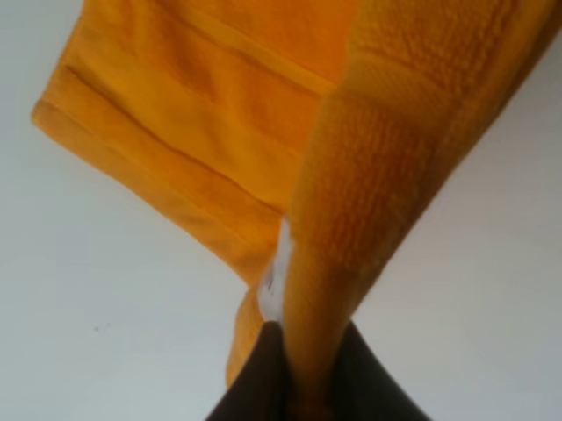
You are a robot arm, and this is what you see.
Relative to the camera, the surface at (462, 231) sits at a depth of 9.5 in.
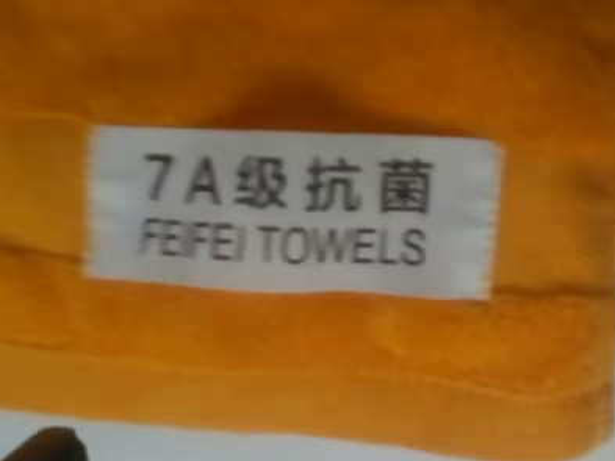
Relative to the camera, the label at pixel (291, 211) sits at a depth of 6.9 in.
